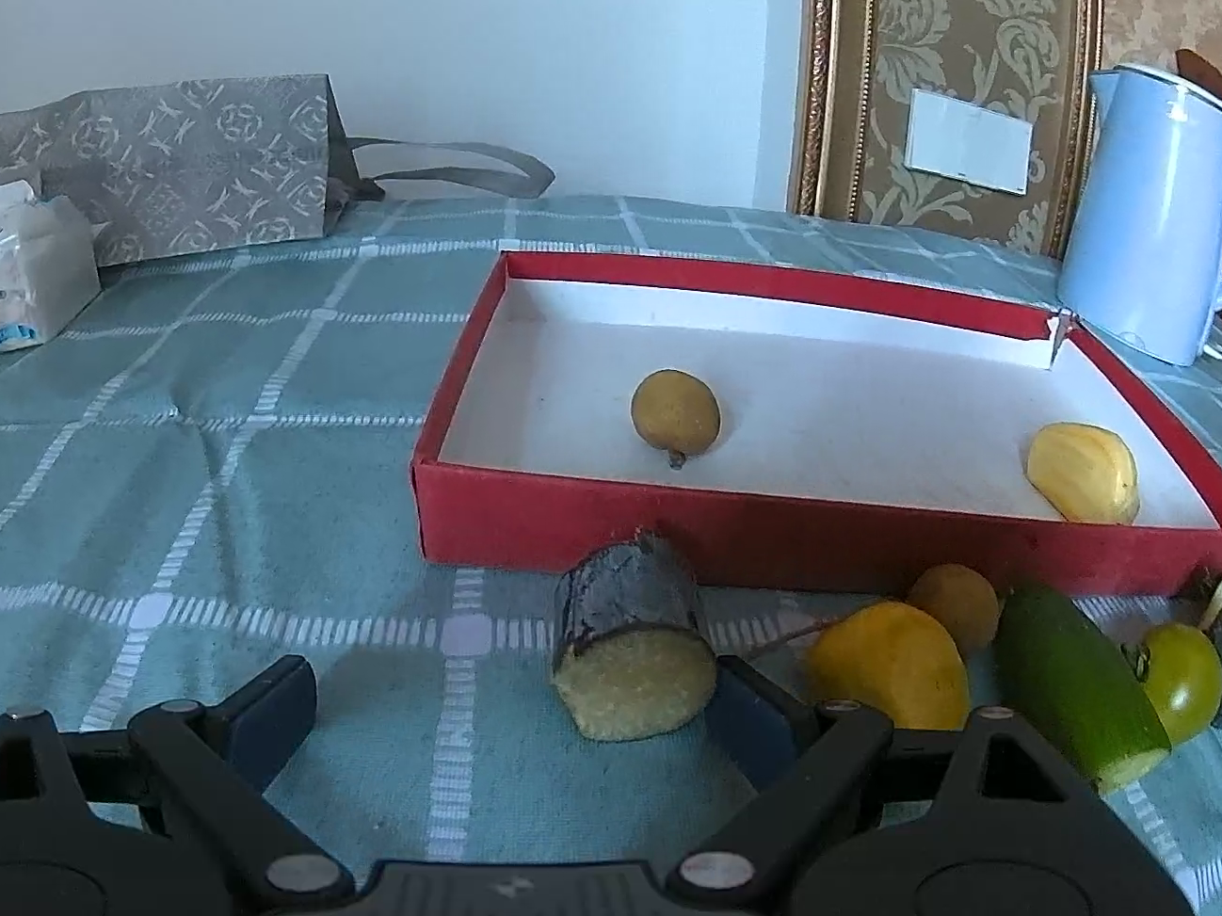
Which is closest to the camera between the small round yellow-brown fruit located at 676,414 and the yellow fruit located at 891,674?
The yellow fruit
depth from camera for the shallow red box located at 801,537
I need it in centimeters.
Roughly 17.2cm
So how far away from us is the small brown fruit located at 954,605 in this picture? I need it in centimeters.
Roughly 15.7cm
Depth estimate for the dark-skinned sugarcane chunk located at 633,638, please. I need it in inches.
Roughly 5.4in
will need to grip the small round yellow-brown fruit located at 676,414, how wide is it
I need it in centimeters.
Roughly 3.2cm
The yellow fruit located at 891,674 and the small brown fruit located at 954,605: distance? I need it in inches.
Roughly 1.7in
